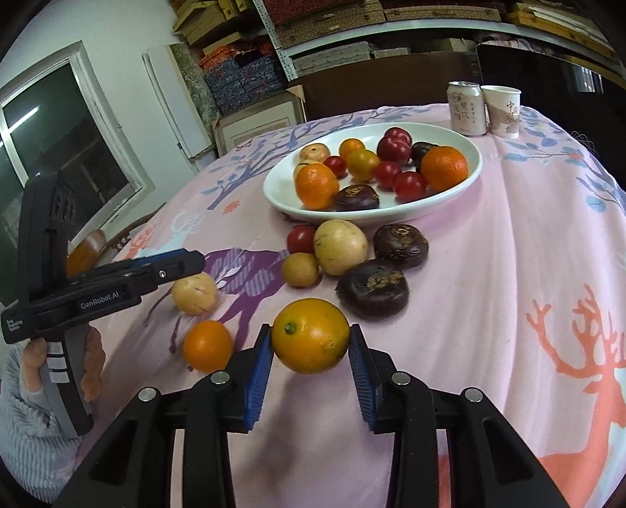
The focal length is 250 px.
Checking: how far is pixel column 481, row 442 from my camera right now, in cm? No need to be exact.
4 cm
hey which is further back, the orange seen at column 208, row 345 or the yellow-orange fruit seen at column 310, row 335
[1] the yellow-orange fruit
[2] the orange
[2] the orange
Using depth, how far is the orange seen at column 208, row 345 from the bench seen at column 493, row 276?
[1] 29 cm
[2] 60 cm
[3] 20 cm
[4] 42 cm
[3] 20 cm
